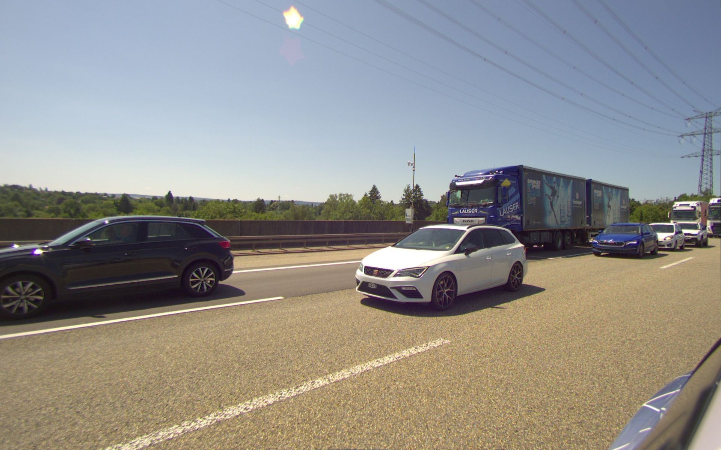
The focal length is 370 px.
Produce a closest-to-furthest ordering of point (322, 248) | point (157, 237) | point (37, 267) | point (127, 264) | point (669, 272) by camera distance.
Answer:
point (37, 267), point (127, 264), point (157, 237), point (669, 272), point (322, 248)

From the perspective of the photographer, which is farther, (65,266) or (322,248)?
(322,248)

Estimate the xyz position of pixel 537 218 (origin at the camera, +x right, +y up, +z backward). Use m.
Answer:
(8.45, 0.11, -17.38)

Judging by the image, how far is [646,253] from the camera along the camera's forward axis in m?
17.3

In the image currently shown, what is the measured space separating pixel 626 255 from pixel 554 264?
5.92m

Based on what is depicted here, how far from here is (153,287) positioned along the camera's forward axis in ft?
22.0

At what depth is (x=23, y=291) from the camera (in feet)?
18.4

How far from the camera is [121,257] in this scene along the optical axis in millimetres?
6339

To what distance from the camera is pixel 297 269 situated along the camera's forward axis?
446 inches

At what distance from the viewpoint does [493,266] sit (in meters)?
7.34

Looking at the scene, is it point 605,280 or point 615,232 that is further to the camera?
point 615,232

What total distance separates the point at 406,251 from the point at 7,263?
6155 millimetres

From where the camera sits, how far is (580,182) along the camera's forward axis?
20.9 meters

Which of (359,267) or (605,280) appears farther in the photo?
(605,280)

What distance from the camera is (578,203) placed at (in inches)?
810

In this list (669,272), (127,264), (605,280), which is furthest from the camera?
(669,272)

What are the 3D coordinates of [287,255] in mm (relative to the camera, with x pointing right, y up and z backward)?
(-2832, -1400, -15569)

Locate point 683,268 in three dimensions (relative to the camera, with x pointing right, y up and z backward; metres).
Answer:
(10.39, -1.46, -11.82)

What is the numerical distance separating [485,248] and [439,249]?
1.17 metres

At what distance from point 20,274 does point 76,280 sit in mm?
684

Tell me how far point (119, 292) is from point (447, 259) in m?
5.67

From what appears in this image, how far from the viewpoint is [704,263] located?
1327 centimetres

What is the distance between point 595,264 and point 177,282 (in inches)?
504
